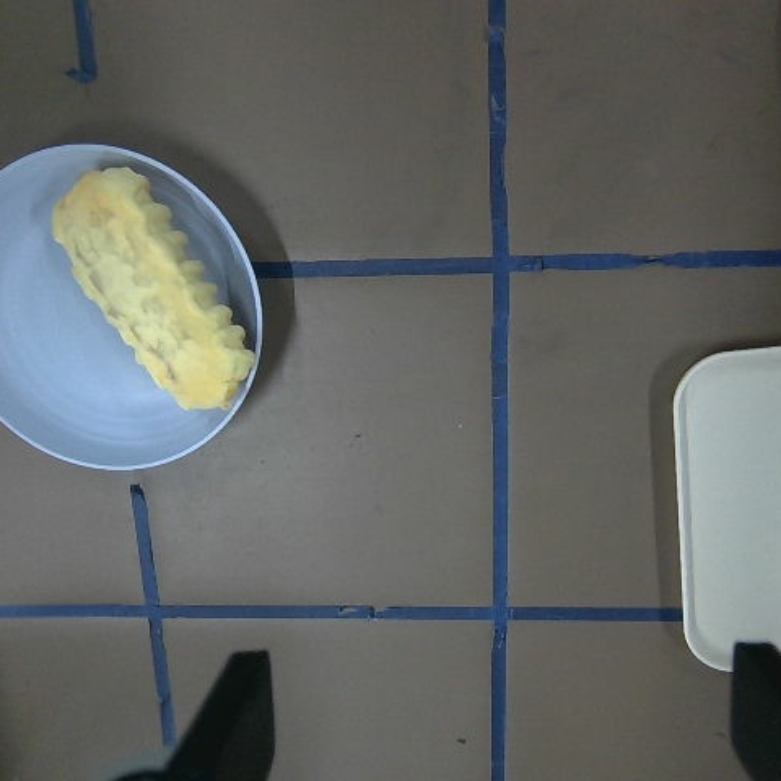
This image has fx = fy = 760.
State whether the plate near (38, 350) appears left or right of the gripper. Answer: left
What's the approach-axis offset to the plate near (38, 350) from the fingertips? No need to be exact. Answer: 13 inches
